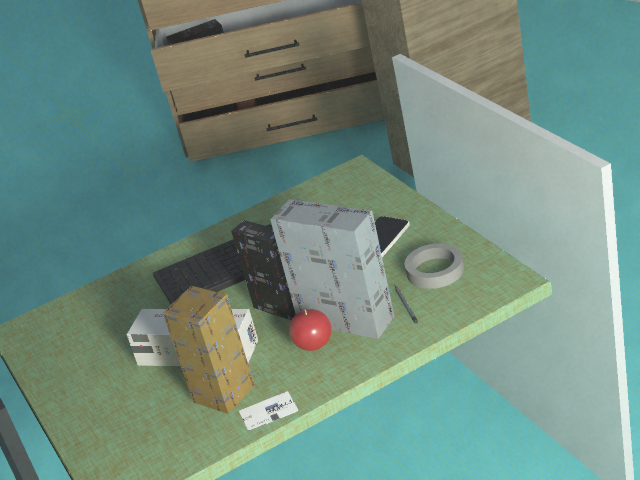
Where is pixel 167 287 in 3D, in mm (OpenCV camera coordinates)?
(-287, 89, 2217)

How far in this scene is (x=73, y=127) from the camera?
4.361m

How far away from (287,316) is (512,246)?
21.08 inches

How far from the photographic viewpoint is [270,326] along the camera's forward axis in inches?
81.75

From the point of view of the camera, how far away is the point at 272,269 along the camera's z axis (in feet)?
6.645

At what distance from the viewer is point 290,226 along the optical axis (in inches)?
76.08

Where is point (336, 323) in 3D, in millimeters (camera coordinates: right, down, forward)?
(28, 143, 2017)

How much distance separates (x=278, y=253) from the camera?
200.3 cm

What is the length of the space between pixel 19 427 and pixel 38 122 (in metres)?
1.769

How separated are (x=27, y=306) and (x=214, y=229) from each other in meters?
1.247

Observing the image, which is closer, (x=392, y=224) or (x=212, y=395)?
(x=212, y=395)

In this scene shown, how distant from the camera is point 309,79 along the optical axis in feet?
12.657

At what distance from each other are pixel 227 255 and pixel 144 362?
1.020 feet

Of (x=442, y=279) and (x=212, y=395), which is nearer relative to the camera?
(x=212, y=395)

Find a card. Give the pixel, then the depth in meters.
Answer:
(268, 410), 1.892 meters

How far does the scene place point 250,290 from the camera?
6.905ft

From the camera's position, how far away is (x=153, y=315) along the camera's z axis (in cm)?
205.1

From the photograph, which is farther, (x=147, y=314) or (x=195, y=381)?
(x=147, y=314)
